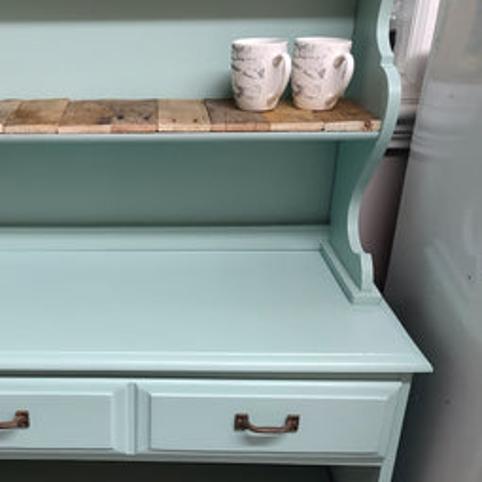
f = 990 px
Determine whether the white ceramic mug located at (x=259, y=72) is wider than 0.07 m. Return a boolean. true
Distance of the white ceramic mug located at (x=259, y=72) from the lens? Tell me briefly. Around 1.48 m.
